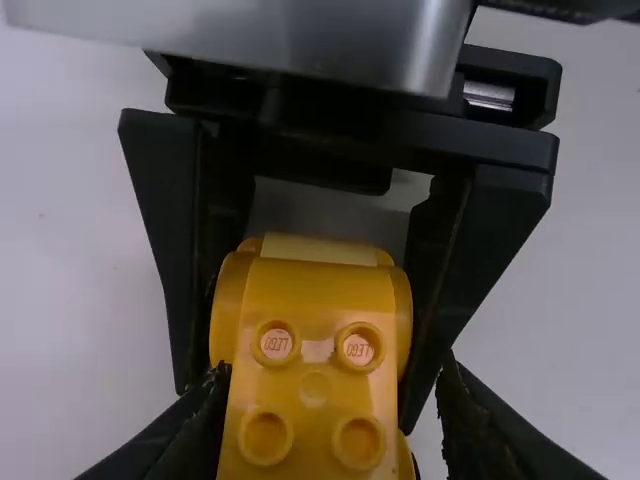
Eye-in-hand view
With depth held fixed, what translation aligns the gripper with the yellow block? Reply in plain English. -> Needs 0.1 inches left and 0.7 inches up to point at the yellow block.
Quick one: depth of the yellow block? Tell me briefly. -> 3.3 inches from the camera.
